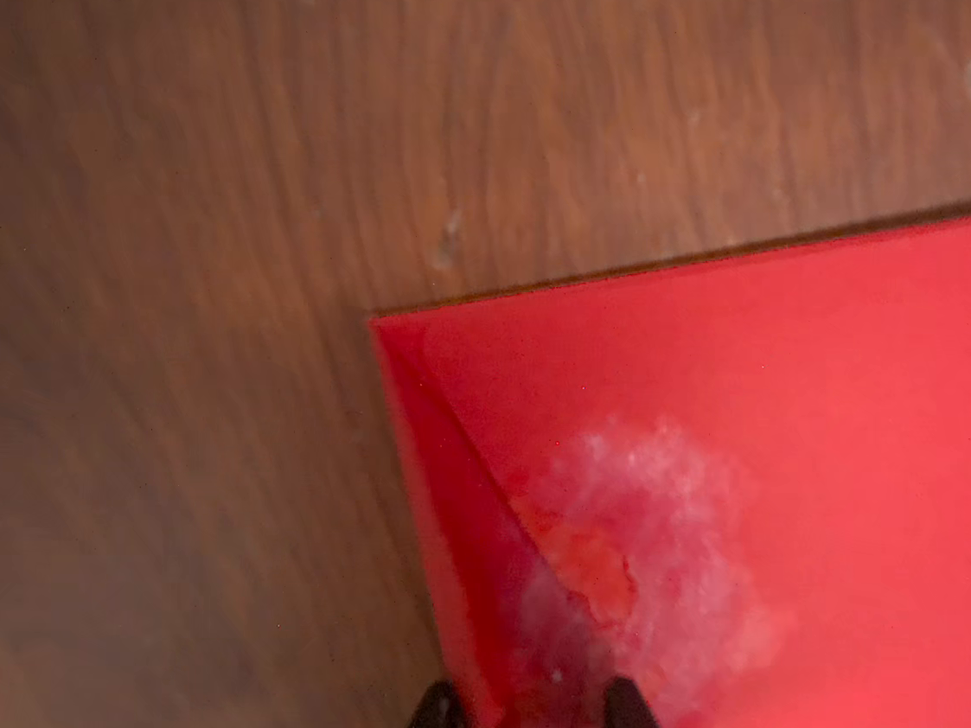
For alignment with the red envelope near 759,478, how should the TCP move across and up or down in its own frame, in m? 0.034 metres right and 0.035 metres up
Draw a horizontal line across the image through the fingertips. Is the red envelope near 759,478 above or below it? above
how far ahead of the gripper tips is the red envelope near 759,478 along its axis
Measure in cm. 0.9 centimetres
